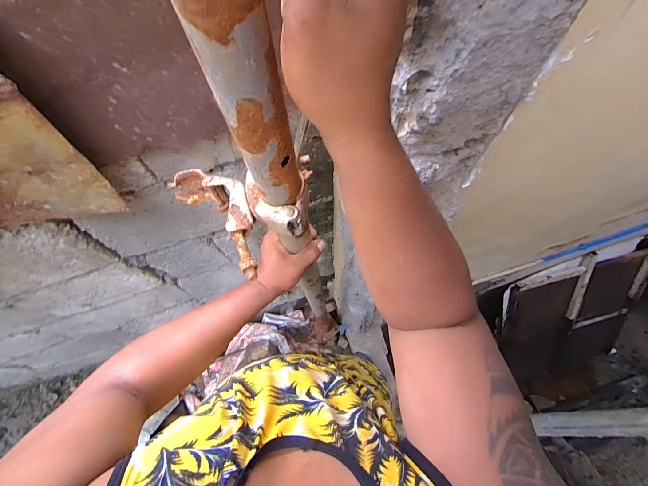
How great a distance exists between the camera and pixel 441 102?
1.124ft

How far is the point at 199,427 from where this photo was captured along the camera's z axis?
271mm

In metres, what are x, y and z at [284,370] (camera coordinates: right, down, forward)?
(-0.050, 0.163, 0.414)

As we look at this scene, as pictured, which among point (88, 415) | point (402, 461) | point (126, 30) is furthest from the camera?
point (126, 30)

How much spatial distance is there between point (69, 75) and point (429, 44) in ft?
1.29

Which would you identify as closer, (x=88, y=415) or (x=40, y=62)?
(x=88, y=415)

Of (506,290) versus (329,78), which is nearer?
(329,78)

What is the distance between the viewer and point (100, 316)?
101.7 cm

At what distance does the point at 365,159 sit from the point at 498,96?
9.36 inches

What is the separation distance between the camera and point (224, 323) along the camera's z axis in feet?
1.45

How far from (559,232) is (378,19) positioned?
1.48 m

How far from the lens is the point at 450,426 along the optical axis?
0.24 metres

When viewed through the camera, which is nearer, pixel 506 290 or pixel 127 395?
pixel 127 395

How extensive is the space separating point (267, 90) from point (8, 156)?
1.328 feet

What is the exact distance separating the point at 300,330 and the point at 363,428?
4.596ft

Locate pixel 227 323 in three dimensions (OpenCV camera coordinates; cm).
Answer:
(-13.2, 11.1, 44.5)

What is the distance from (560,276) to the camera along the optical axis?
2254 millimetres

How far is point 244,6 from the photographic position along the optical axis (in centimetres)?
16.0

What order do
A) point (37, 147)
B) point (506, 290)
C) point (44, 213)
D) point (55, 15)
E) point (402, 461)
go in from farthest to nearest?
point (506, 290)
point (44, 213)
point (37, 147)
point (55, 15)
point (402, 461)

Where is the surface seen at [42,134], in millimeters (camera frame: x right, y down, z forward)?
(-334, -129, 387)

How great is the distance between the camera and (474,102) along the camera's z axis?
1.150 ft

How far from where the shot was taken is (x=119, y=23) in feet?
1.13

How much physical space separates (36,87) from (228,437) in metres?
0.43
